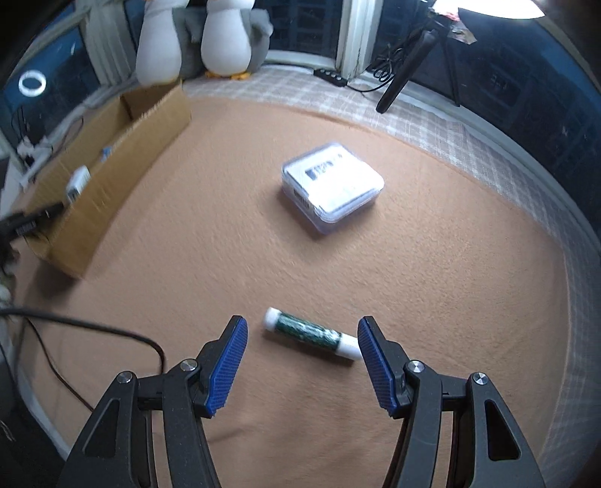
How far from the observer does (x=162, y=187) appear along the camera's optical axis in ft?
0.686

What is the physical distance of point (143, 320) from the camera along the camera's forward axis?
15.7 cm

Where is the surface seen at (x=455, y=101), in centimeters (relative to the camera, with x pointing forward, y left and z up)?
(28.3, -28.7, 29.6)

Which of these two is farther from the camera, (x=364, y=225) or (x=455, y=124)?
(x=455, y=124)

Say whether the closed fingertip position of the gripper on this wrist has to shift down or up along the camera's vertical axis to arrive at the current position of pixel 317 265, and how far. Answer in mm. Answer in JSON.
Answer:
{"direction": "up", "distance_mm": 33}

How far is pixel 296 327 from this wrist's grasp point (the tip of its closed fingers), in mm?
20

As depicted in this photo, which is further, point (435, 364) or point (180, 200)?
point (180, 200)

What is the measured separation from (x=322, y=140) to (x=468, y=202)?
18.7cm

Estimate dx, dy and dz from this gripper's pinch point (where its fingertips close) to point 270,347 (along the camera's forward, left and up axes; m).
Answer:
(0.027, 0.023, -0.025)

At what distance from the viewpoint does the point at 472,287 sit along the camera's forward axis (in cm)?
17.6

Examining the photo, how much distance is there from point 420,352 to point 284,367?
106 mm

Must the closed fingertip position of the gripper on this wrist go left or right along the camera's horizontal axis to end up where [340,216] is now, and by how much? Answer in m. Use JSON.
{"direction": "right", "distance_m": 0.028}

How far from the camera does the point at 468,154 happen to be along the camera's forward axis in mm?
258

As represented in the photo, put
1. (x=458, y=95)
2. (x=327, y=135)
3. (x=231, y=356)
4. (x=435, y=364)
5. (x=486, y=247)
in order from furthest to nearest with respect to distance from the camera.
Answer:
1. (x=458, y=95)
2. (x=327, y=135)
3. (x=486, y=247)
4. (x=435, y=364)
5. (x=231, y=356)

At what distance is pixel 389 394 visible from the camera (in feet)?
0.201

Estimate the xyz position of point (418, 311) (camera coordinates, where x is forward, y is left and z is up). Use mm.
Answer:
(168, -95, -42)

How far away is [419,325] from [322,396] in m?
0.092

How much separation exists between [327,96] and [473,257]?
0.980 feet

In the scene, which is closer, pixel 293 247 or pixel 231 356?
pixel 231 356

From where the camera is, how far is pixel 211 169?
0.218 m

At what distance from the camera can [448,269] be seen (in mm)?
183

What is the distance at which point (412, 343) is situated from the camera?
0.158m

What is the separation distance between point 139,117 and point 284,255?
0.352 meters

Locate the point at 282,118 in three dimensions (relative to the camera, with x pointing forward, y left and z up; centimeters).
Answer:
(25.5, 2.5, 18.1)

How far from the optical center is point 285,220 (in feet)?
0.643

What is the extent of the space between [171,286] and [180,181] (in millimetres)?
115

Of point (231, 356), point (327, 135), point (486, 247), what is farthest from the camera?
point (327, 135)
